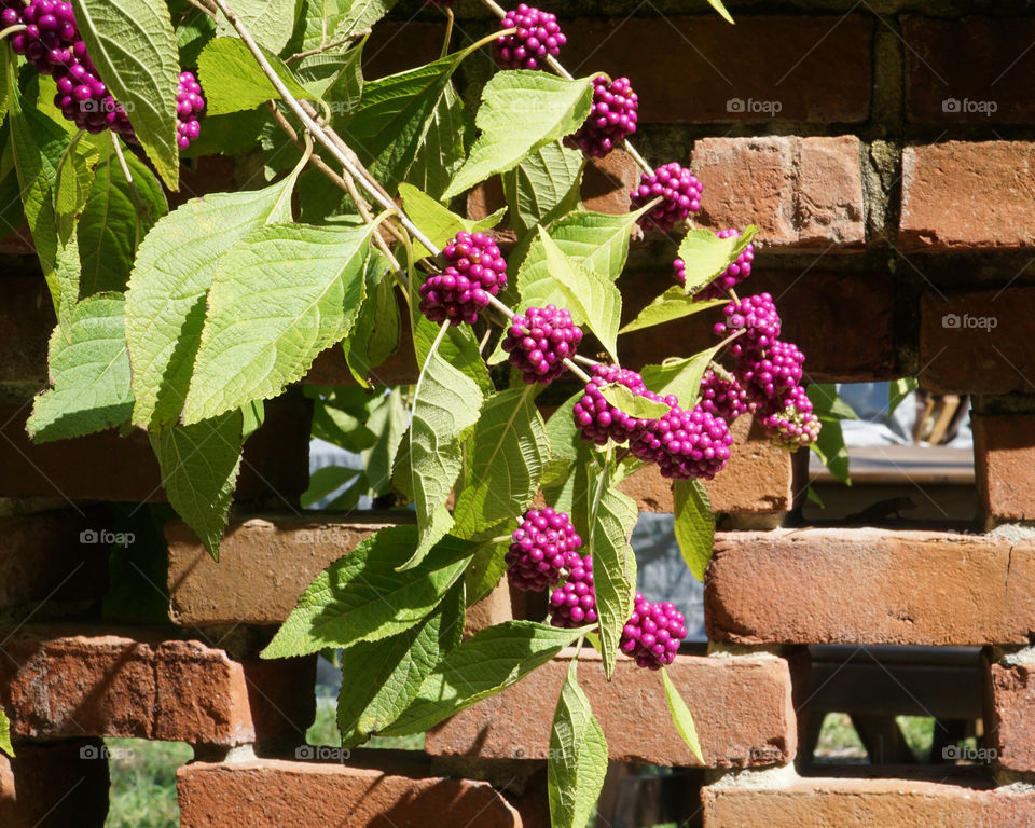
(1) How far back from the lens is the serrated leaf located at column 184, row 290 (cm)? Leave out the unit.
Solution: 67.0
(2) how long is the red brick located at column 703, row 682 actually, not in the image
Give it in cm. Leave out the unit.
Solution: 20.9
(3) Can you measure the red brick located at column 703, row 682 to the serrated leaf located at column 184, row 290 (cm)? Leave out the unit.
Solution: 39.2
